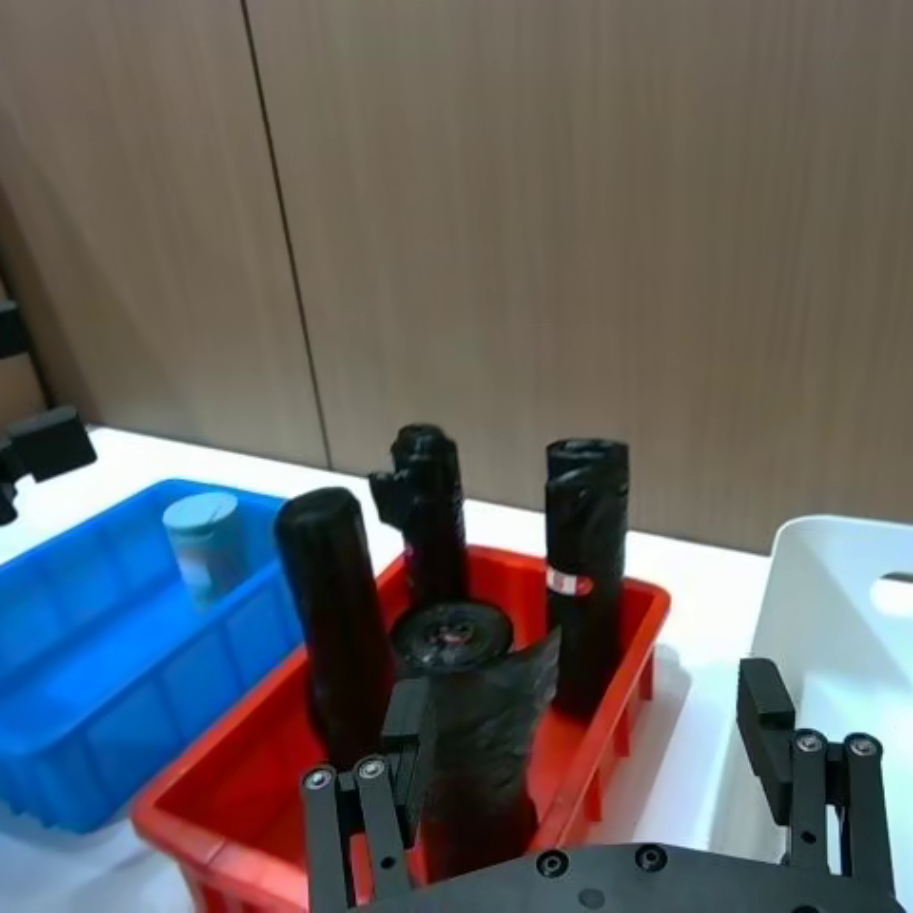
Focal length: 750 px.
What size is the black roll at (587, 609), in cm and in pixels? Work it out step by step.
True size ~ 16.4 cm
Edges: (587, 440), (587, 716)
Size in pixels = 716 - 440 = 276 px
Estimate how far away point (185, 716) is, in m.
0.43
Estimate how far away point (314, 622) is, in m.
0.36
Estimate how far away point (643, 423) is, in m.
0.60
